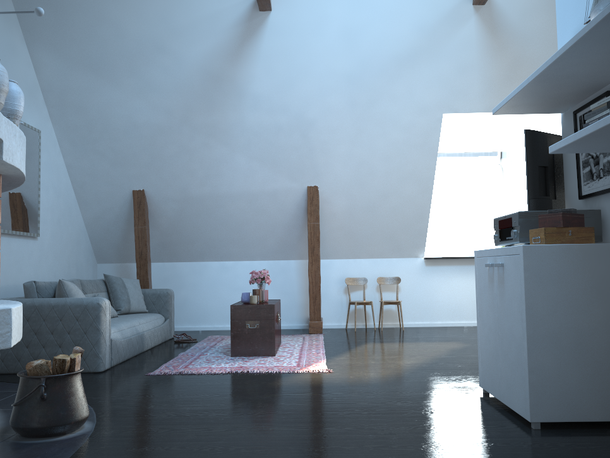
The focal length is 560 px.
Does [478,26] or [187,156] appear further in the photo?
[187,156]

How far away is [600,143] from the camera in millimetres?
2636

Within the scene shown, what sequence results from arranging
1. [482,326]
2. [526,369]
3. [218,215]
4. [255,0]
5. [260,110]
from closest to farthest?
[526,369], [482,326], [255,0], [260,110], [218,215]

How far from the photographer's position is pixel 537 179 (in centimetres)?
372

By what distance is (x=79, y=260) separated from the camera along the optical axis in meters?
7.25

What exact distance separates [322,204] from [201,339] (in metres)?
2.27

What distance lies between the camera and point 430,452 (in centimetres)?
247

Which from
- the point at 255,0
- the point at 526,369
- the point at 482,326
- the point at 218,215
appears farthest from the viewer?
the point at 218,215

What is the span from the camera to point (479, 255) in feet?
11.8

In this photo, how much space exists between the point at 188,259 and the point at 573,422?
19.0 feet

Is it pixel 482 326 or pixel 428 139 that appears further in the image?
pixel 428 139

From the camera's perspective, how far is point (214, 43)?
601 centimetres

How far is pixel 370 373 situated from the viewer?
4.35m

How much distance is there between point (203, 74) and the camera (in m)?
6.21

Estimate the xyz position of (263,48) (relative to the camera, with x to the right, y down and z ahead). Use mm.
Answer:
(-452, -1943, 6042)

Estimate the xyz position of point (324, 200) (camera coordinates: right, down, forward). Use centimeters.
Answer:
(25, -37, 721)

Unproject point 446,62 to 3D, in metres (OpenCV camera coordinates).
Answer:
(1.55, -1.81, 6.14)

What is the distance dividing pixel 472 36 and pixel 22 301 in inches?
200

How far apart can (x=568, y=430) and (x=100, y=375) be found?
3.40m

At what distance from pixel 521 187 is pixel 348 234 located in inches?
103

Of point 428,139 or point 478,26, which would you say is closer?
point 478,26

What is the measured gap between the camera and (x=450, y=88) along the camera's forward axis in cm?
631

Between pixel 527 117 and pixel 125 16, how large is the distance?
4.69 meters
